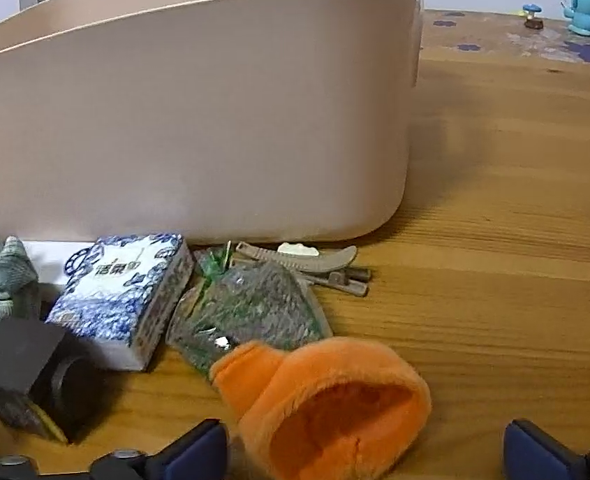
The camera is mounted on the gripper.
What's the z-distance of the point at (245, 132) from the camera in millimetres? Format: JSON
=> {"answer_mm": 196}
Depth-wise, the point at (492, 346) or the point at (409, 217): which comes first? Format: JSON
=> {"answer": "point at (492, 346)"}
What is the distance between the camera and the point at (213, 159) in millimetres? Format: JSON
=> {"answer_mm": 206}
